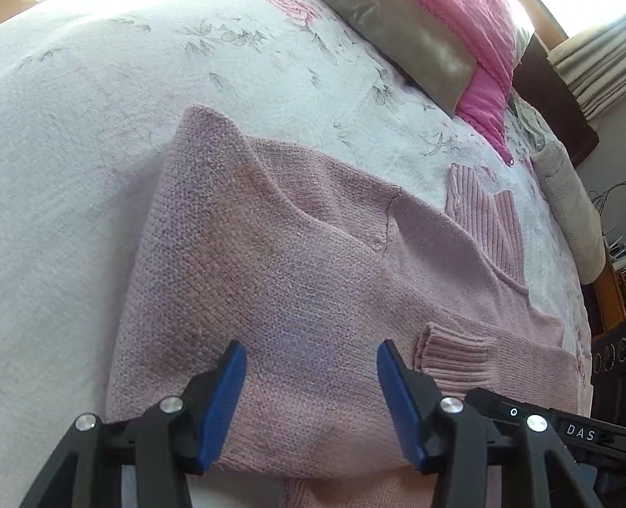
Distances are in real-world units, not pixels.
1. I'm wondering how far point (473, 61) is from point (255, 494).
around 71.0 cm
2. Nearer to camera: the floral bedspread at pixel (63, 172), or point (473, 61)?
the floral bedspread at pixel (63, 172)
3. How far is point (297, 455) from where the picture was taken?
around 10.3 cm
4. Which is nearer to the camera, would you say: point (255, 494) or point (379, 320)?
point (255, 494)
5. what depth is point (435, 263) at
around 25.1 cm
6. Based on this photo, what's the distance between point (379, 320) and point (435, 263)?
around 11.7 cm
7. camera to point (494, 55) distance pls
around 45.5 cm
8. Checking: how far is point (54, 258) from my camera right now?
around 8.1 cm
